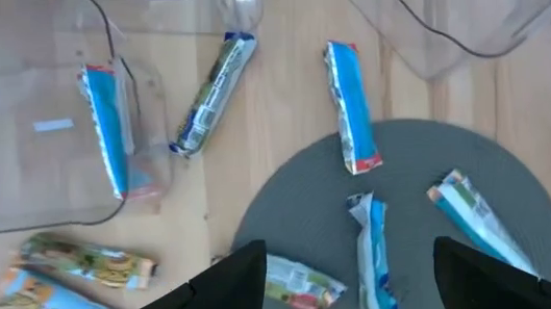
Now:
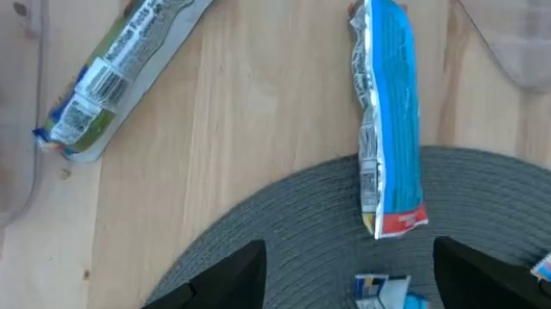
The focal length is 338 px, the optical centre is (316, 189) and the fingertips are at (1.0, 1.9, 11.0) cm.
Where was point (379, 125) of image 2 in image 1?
[346, 115]
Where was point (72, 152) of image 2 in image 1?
[191, 153]
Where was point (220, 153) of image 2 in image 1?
[264, 142]
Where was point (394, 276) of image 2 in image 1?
[365, 192]
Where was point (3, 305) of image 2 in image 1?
[166, 238]
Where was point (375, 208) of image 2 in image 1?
[351, 158]
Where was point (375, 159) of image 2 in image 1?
[347, 133]
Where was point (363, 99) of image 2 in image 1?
[336, 102]
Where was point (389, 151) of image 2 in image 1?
[353, 128]
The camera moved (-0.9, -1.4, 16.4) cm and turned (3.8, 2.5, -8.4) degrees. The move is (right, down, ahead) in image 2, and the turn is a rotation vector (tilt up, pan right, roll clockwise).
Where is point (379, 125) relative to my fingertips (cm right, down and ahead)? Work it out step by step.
Match in image 1: (346, 115)
Lens distortion: small
Corrected for the turn = (346, 115) rotated by (-3.8, -2.5, 8.4) degrees = (340, 142)
Disparity in x = 340 - 379 = -39 px
Pixels from centre = 340 - 316 = 24 px
Depth = (focal length · move right - pixels from centre · move ahead) / disparity = (338 · (-0.9) - 24 · 16.4) / (-39) = (-304.2 - 393.6) / (-39) = -697.8 / (-39) = 17.9 cm
Right of the camera = (x - centre x) · depth / focal length = (379 - 316) · 17.9 / 338 = 3.3 cm
Down from the camera = (y - centre y) · depth / focal length = (125 - 189) · 17.9 / 338 = -3.4 cm
Offset = (right, down, depth) - fingertips = (3.3, -3.4, 17.9) - (1.0, 1.9, 11.0) = (2.3, -5.3, 6.9) cm
Between the fingers? no
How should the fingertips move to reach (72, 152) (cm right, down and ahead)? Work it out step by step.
Match in image 1: (191, 153)
Lens distortion: small
Corrected for the turn = (191, 153) rotated by (-3.8, -2.5, 8.4) degrees = (180, 156)
Disparity in x = 180 - 72 = 108 px
Pixels from centre = 180 - 316 = -136 px
Depth = (focal length · move right - pixels from centre · move ahead) / disparity = (338 · (-0.9) - (-136) · 16.4) / 108 = (-304.2 - (-2230.4)) / 108 = 1926.2 / 108 = 17.8 cm
Right of the camera ≈ -13.0 cm
Down from the camera ≈ -2.0 cm
Offset = (right, down, depth) - fingertips = (-13.0, -2.0, 17.8) - (1.0, 1.9, 11.0) = (-14.0, -3.9, 6.8) cm
Between the fingers? no
